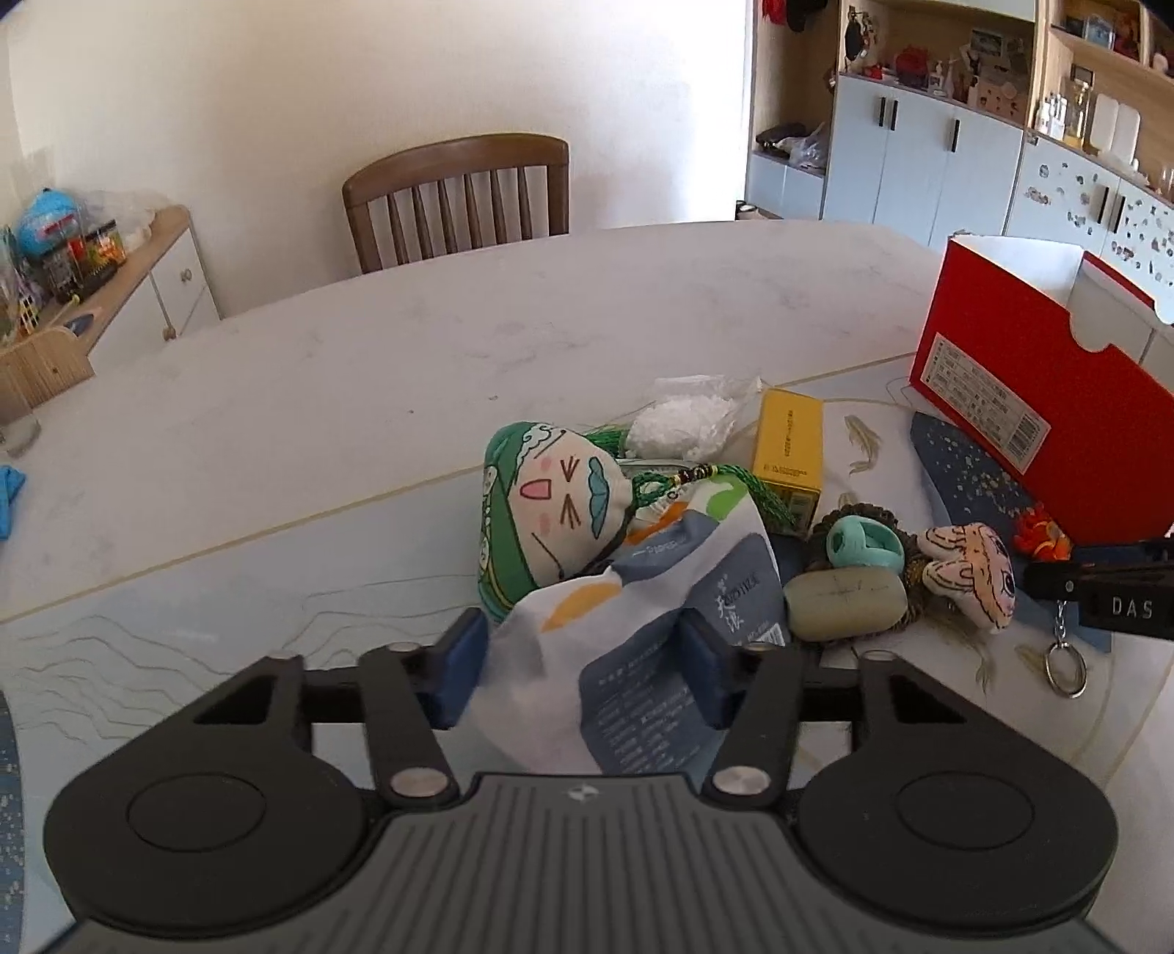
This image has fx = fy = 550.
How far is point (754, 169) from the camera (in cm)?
263.3
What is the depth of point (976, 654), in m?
0.18
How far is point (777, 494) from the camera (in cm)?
22.2
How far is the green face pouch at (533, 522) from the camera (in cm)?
19.3
